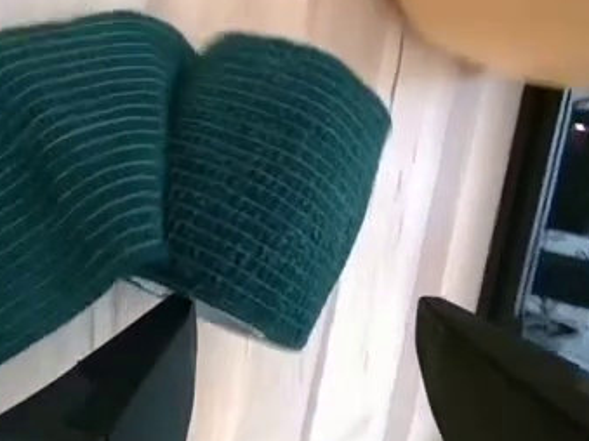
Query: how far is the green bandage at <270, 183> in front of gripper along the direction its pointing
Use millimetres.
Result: 14 millimetres.
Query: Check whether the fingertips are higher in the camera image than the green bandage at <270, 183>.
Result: No.
